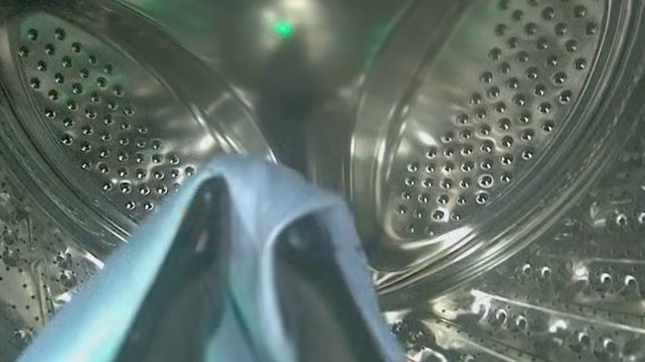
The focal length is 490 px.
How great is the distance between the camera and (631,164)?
0.303 meters

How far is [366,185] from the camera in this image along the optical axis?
356mm

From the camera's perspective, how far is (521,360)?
328 mm

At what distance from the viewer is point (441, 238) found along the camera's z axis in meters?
0.385

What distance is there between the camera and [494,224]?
37.3 cm

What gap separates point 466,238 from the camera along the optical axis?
381mm
